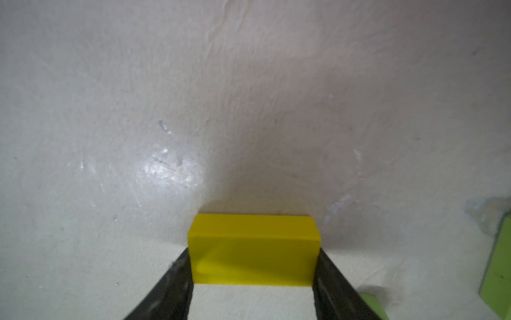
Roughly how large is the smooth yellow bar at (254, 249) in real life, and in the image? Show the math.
Real size ≈ 6.0 cm
Opposite edges: (188, 248), (319, 251)
Size in the image = √((319 - 188)² + (251 - 248)²) = 131 px
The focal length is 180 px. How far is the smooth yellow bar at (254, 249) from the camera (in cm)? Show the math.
Depth = focal length · real size / size in the image = 180 · 6.0 / 131 = 8.2 cm
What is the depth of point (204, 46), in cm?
6.8
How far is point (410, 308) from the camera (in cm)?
11.9
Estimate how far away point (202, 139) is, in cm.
8.1
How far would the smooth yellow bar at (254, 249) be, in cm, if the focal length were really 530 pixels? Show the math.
Depth = focal length · real size / size in the image = 530 · 6.0 / 131 = 24.3 cm
